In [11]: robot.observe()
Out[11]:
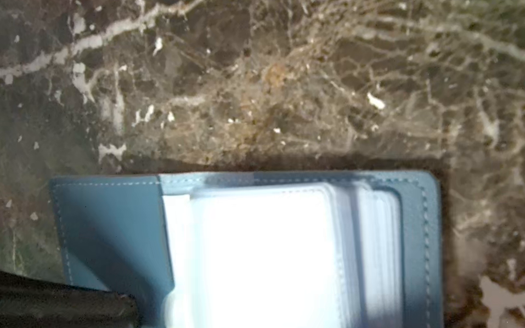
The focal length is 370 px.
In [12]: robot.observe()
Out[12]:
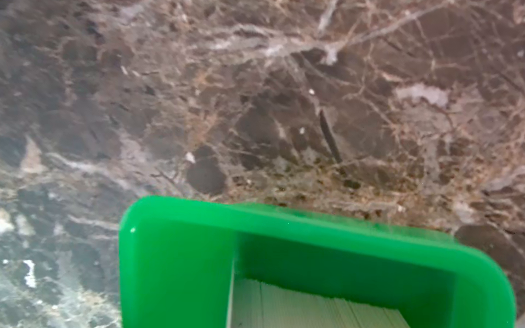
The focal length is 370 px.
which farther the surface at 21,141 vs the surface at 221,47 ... surface at 21,141
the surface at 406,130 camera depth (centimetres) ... 10.5
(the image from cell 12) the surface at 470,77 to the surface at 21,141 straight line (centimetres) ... 18.2
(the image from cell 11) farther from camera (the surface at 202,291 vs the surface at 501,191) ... surface at 202,291
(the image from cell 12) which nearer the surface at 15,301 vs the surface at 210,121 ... surface at 210,121
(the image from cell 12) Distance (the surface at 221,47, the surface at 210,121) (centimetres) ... 2.4
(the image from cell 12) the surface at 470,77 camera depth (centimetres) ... 9.4
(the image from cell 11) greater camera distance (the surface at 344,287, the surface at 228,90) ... surface at 228,90
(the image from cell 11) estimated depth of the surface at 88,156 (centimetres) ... 19.0
